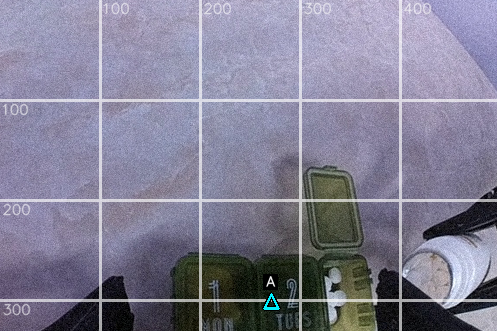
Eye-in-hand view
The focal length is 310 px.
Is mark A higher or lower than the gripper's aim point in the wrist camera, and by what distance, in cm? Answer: Down: 1.0cm.
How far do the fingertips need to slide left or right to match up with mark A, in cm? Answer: Right: 0.7cm.
